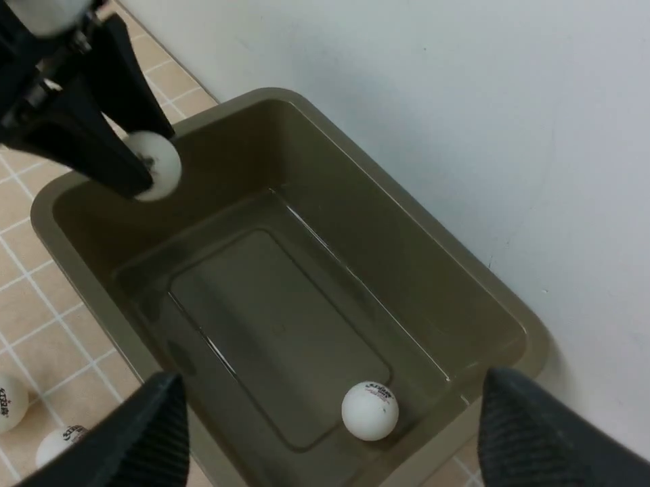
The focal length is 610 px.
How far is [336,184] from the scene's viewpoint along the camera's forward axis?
49.8cm

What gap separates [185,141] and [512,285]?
26.6cm

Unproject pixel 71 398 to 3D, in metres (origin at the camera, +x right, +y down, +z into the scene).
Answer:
(-0.176, 0.108, 0.424)

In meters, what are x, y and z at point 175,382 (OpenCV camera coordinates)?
(-0.026, 0.024, 0.107)

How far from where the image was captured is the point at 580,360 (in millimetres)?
411

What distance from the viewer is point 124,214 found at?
1.564 feet

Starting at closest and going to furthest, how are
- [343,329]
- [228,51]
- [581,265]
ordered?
[581,265] → [343,329] → [228,51]

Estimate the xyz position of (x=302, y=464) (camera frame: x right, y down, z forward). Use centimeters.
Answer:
(-1.6, 15.4, 42.5)

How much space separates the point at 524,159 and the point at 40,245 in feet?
1.22

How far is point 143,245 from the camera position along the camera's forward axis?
50.5 cm

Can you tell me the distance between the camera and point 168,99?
618mm

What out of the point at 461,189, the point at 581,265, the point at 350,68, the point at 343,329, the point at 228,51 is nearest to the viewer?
the point at 581,265

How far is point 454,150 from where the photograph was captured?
0.41 metres

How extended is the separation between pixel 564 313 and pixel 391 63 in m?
0.20

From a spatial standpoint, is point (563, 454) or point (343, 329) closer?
point (563, 454)

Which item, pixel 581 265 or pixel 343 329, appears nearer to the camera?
pixel 581 265

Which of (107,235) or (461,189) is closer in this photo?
(461,189)

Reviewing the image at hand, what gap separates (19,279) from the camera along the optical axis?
0.47m

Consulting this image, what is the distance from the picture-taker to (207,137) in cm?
48.9

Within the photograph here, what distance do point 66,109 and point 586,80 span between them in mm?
254

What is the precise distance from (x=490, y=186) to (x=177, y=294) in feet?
0.83

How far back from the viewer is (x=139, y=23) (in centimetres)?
68.7

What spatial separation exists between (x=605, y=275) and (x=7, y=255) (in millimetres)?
431
